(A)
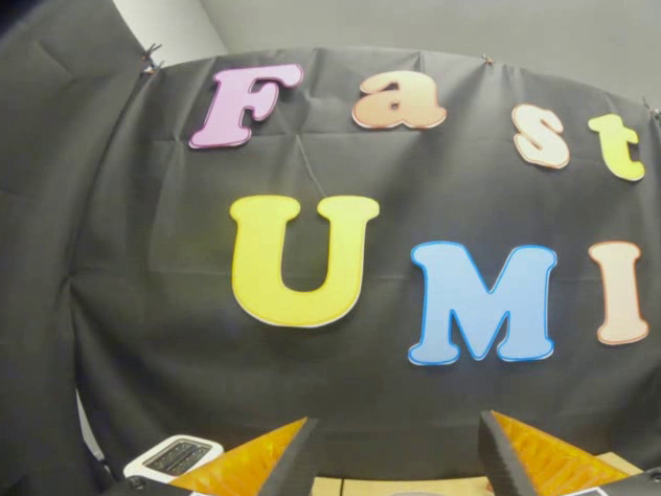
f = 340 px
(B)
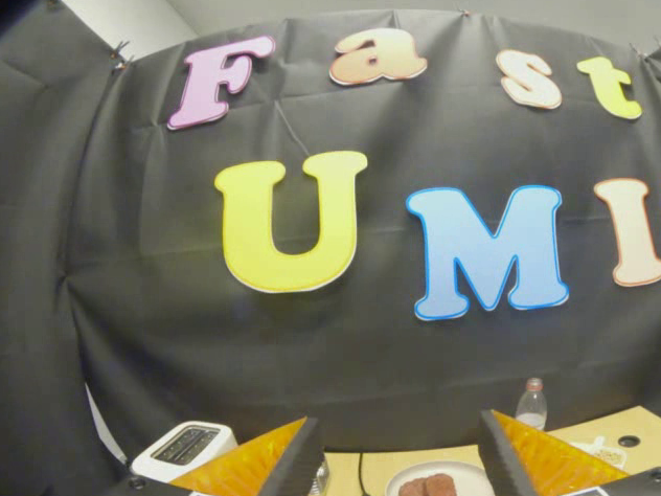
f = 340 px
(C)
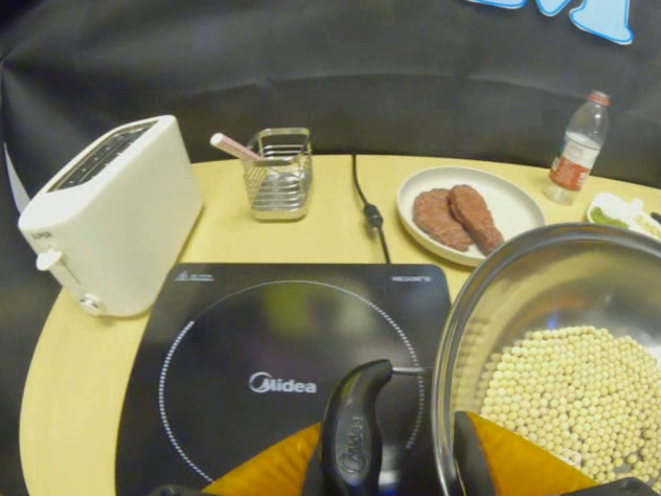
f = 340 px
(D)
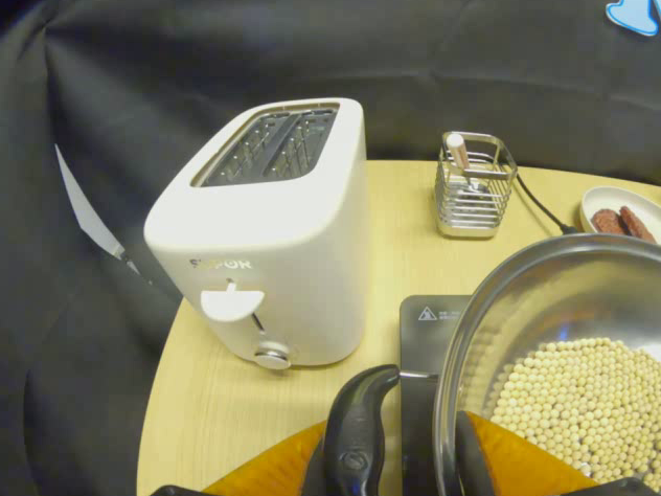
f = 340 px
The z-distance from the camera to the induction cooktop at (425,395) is 0.20 m.
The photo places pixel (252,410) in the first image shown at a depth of 0.69 m.
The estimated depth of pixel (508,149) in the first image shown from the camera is 0.79 m.
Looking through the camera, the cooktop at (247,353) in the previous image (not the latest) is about 0.25 m away.
